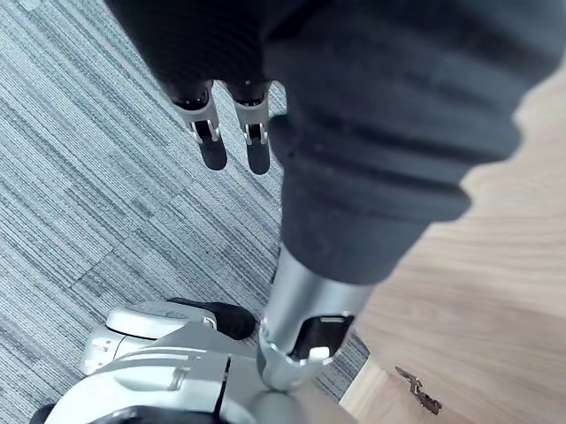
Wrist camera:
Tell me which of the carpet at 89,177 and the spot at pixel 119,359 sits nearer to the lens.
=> The spot at pixel 119,359
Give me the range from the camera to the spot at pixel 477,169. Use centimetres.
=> 18.8cm
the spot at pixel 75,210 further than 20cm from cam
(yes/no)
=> Yes
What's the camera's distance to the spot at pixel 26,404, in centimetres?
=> 45.1cm
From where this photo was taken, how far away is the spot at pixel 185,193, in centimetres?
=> 58.8cm
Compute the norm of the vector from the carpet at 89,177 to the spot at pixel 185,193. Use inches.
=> 7.0in
